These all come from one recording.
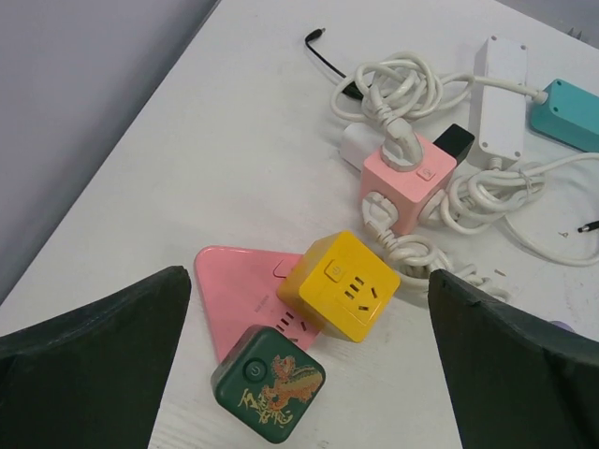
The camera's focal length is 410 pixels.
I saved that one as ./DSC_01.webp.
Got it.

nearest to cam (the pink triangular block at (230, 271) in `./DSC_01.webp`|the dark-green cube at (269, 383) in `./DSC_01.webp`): the dark-green cube
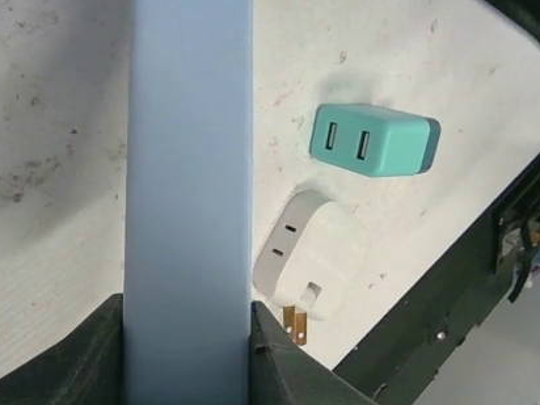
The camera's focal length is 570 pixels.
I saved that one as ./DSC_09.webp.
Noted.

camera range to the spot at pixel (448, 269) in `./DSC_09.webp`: 450 millimeters
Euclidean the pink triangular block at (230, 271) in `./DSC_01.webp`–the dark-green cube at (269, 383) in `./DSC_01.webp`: 99 millimeters
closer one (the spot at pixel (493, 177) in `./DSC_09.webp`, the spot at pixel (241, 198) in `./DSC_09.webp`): the spot at pixel (241, 198) in `./DSC_09.webp`
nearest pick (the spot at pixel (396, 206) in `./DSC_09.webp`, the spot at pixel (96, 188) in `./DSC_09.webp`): the spot at pixel (96, 188) in `./DSC_09.webp`
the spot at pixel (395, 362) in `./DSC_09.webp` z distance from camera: 431 millimeters
